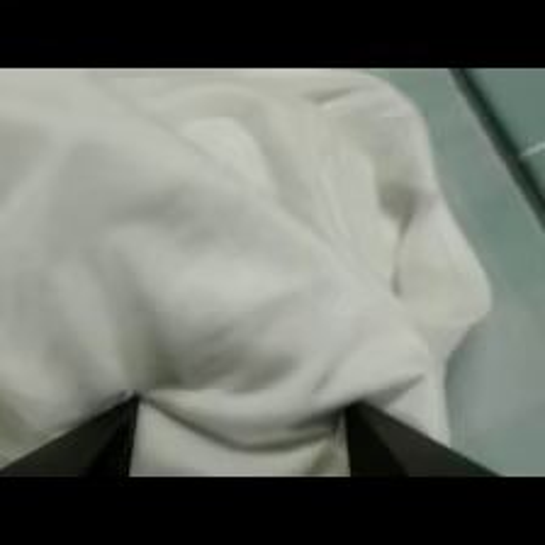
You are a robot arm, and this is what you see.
does the camera sit more than 100 millimeters from the point at <402, 436>
(Y/N)
Y.
From this vantage point, how far off is the point at <115, 441>?
167 millimeters.
Along the viewing direction, how far away is the point at <417, 446>?
150 millimeters.
Estimate the distance between the camera and the point at <424, 446>.
150 millimeters.
Measure the straight-line distance from the point at <115, 441> to the point at <424, 446>.
88 millimeters.
What distance is the point at <368, 444> from the camera at?
171 millimeters.
The point at <397, 446> to the point at <373, 451>, how far?
16 millimeters.
